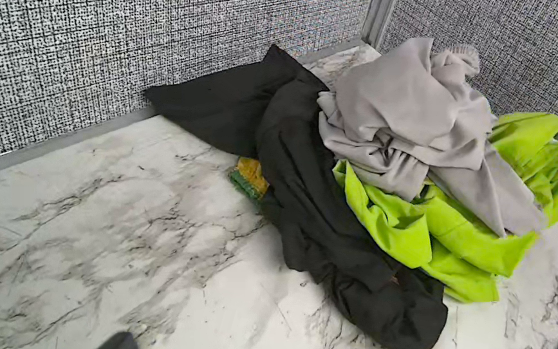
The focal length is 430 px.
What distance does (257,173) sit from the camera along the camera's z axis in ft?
1.746

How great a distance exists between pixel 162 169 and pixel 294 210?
162 millimetres

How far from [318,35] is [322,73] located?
0.102 metres

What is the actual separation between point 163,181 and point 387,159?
250 millimetres

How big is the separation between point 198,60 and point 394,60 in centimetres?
31.1

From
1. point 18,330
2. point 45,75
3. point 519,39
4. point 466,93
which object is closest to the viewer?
point 18,330

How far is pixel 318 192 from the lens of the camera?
0.465 meters

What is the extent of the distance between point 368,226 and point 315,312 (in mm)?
94

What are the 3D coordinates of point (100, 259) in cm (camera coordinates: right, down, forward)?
(-15.9, 6.9, 44.1)

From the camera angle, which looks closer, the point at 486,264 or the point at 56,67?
the point at 486,264

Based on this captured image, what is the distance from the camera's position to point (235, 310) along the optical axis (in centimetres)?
43.1

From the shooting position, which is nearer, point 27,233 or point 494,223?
point 494,223

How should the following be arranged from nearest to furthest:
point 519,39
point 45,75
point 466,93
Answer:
point 466,93
point 45,75
point 519,39

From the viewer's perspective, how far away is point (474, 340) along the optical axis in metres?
0.453

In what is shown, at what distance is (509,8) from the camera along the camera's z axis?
0.653m

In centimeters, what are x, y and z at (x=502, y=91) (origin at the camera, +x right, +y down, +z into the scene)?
(41.0, -13.9, 72.2)

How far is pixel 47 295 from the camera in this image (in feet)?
1.360

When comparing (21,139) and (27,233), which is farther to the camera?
(21,139)

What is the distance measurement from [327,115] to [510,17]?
1.399ft

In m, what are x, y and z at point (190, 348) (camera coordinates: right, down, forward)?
(-0.070, 0.134, 0.405)

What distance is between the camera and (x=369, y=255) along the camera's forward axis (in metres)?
0.432

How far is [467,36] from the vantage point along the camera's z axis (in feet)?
2.390

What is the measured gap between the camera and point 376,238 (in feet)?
1.409
